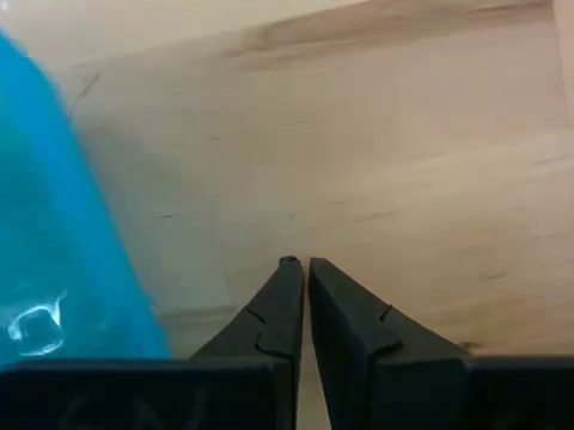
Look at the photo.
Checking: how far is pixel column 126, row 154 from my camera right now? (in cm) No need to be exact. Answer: It's about 11 centimeters away.
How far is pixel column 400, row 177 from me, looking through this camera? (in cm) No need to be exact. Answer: Somewhere near 11 centimeters.
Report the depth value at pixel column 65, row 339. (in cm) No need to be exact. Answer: About 11 centimeters from the camera.
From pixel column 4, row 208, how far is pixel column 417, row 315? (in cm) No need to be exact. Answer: It comes to 12 centimeters.
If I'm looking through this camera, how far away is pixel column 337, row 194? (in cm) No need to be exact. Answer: Its depth is about 11 centimeters.
